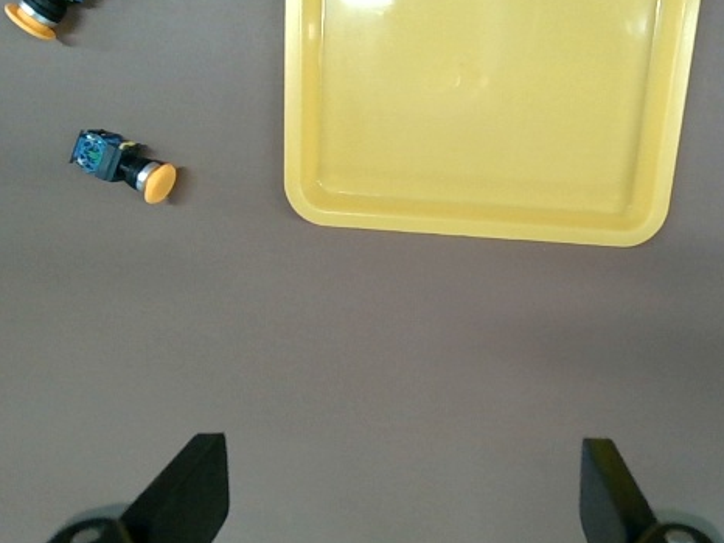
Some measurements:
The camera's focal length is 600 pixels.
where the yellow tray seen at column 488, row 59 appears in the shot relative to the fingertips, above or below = Above
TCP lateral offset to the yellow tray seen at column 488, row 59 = Right by 0.048 m
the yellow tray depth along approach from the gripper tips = 0.376 m
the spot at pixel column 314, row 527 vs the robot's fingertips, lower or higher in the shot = Lower
